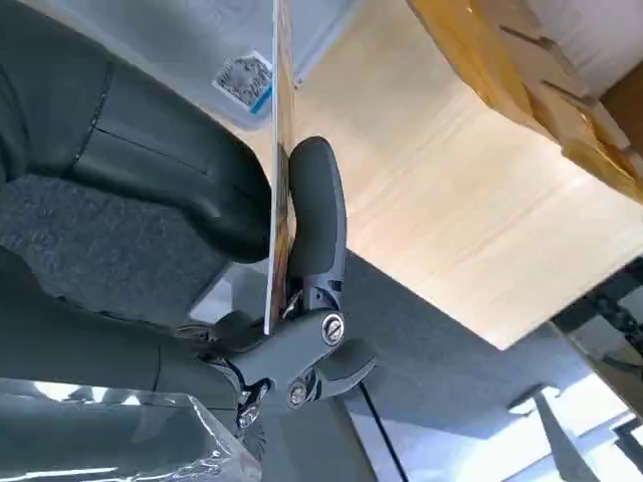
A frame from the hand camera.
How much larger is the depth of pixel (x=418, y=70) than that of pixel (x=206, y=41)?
Something like 8.1 centimetres.
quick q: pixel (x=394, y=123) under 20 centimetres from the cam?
No.
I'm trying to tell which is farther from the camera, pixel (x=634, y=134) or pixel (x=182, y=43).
Pixel (x=634, y=134) lies farther out.
